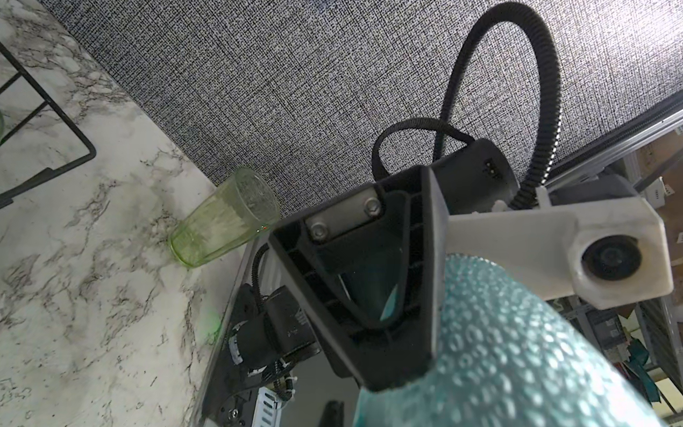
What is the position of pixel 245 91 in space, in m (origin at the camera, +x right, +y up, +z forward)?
(-0.167, 0.200, 0.638)

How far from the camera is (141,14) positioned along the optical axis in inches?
22.70

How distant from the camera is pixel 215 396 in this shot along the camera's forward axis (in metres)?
0.427

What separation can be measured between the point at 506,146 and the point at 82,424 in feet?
2.363

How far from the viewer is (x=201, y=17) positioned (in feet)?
1.899

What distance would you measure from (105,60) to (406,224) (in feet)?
2.271

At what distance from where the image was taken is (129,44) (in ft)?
1.962

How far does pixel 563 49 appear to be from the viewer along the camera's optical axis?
603 millimetres

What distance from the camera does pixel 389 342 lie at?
0.262ft

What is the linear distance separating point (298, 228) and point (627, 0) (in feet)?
2.355

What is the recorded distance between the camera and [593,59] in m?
0.613

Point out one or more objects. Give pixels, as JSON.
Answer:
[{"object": "close teal cup", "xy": [514, 416]}]

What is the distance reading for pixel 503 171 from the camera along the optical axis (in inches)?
8.71

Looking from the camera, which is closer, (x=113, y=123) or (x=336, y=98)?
(x=113, y=123)

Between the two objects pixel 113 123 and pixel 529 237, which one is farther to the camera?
pixel 113 123

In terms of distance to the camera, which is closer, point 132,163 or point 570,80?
point 132,163

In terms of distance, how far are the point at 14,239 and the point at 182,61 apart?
0.379 metres

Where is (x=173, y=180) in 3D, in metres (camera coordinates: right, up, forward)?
(-0.259, 0.047, 0.565)
